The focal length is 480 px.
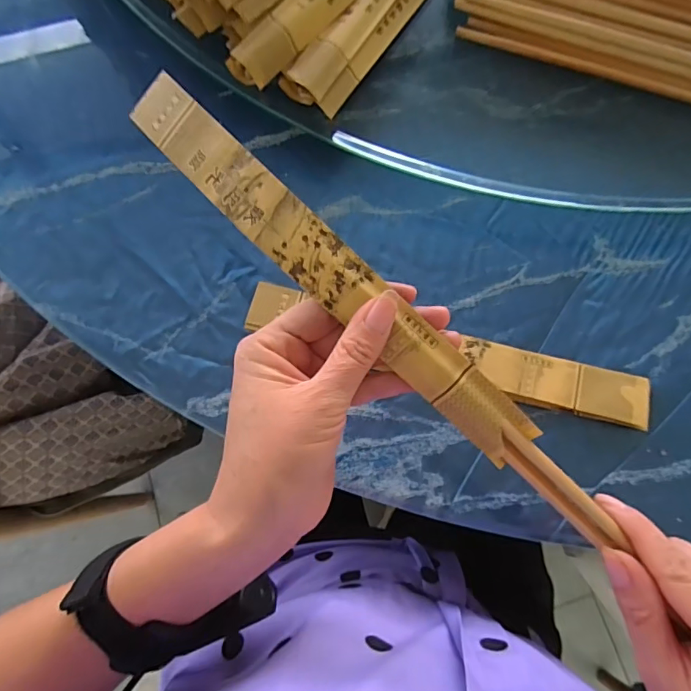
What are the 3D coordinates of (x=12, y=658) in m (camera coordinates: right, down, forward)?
(-0.163, 0.153, 0.235)

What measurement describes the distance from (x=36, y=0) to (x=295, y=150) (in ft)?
0.835

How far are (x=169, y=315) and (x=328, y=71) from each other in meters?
0.194

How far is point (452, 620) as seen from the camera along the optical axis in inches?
12.00

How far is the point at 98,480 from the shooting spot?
605mm

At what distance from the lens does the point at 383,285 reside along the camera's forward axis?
0.740 ft

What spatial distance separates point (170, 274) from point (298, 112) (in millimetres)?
143

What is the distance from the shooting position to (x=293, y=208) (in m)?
0.228

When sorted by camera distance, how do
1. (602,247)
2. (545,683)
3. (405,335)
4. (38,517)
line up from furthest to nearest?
(38,517) → (602,247) → (545,683) → (405,335)

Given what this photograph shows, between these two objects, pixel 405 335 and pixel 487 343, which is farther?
pixel 487 343

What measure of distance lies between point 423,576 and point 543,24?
43.6 centimetres

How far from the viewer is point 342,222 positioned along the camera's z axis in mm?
350

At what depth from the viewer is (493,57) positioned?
0.368 metres

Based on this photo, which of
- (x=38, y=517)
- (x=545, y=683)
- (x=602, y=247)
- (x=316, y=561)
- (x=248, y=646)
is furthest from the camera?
(x=38, y=517)

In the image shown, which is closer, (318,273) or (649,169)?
(318,273)

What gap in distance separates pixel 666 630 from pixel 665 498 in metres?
0.117

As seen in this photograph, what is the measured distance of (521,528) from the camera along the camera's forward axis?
0.307 meters

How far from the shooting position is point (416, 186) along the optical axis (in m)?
0.360

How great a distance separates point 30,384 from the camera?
0.519m

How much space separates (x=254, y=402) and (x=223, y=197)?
4.04 inches

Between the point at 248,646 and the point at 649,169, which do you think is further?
the point at 649,169

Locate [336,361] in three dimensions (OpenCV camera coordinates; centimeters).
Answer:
(-0.4, 0.7, 21.6)

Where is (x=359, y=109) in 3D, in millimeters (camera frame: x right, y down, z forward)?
(10, -172, 352)
